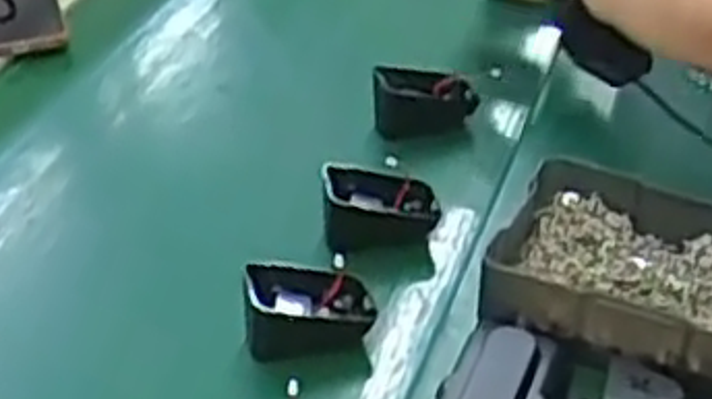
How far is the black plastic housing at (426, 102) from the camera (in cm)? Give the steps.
Edges: (373, 101), (479, 101)
Real span: about 7.3 cm
Span in pixels = 479 - 373 = 106 px
Focal length: about 1210 px
Depth = focal length * real span / span in pixels = 1210 * 7.3 / 106 = 83.3 cm
